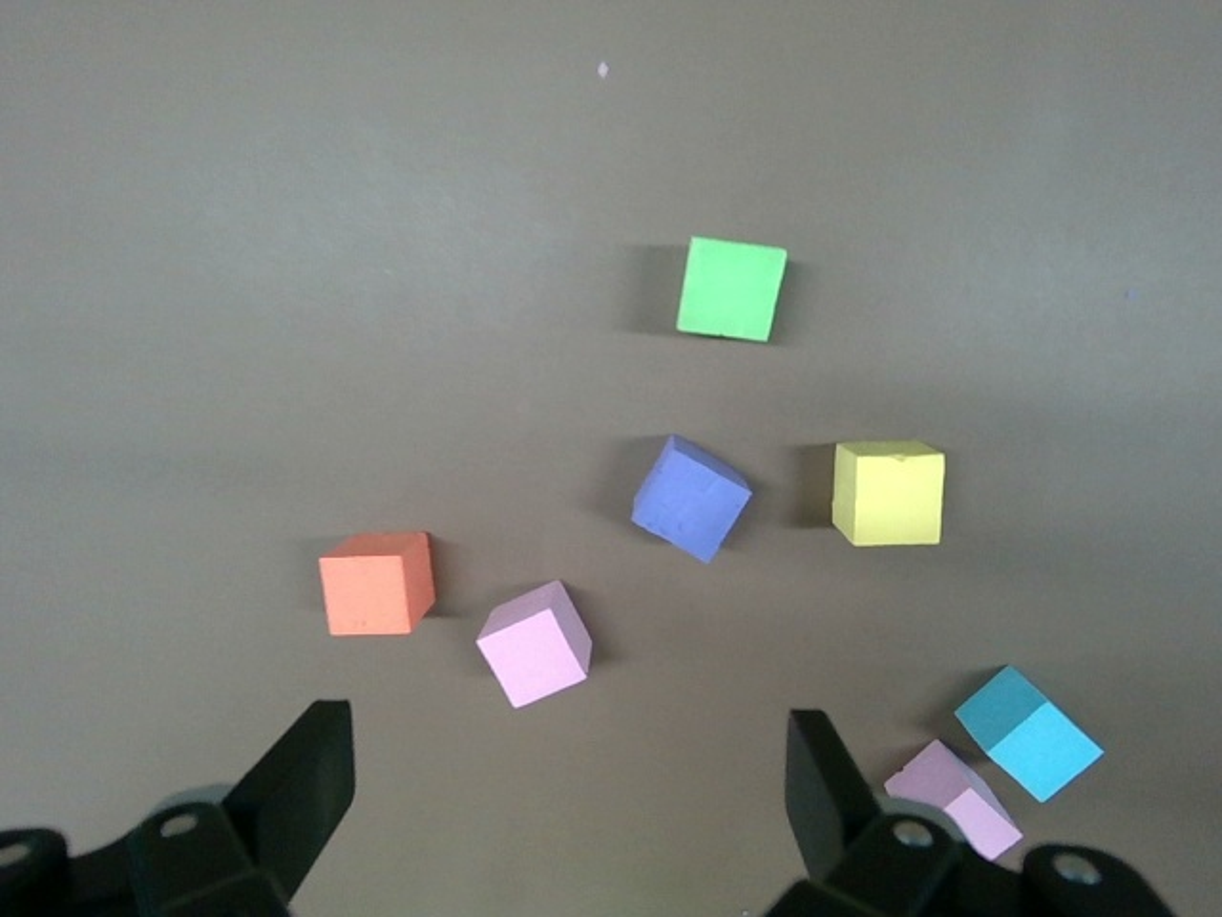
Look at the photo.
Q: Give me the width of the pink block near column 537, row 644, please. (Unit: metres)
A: About 0.073 metres
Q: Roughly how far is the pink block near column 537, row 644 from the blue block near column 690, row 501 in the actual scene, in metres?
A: About 0.151 metres
